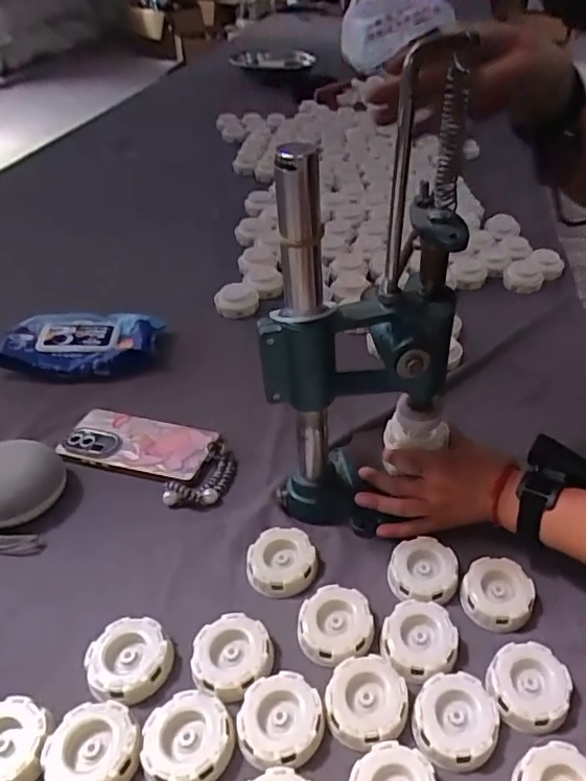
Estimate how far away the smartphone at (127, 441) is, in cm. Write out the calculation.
Opposite edges: (71, 431), (206, 458)
Physical span across the line of sight: about 15.6 cm
Span in pixels = sqrt((206 - 71)^2 + (458 - 431)^2) = 138 px
Focal length: about 580 px
Depth = focal length * physical span / span in pixels = 580 * 15.6 / 138 = 65.6 cm
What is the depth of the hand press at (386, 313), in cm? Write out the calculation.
Opposite edges: (413, 45), (367, 534)
Physical span across the line of sight: about 43.6 cm
Span in pixels = sqrt((413 - 367)^2 + (534 - 45)^2) = 491 px
Depth = focal length * physical span / span in pixels = 580 * 43.6 / 491 = 51.5 cm
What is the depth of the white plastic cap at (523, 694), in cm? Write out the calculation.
Opposite edges: (529, 641), (529, 733)
Physical span across the line of sight: about 7.3 cm
Span in pixels = 733 - 641 = 92 px
Depth = focal length * physical span / span in pixels = 580 * 7.3 / 92 = 46.0 cm
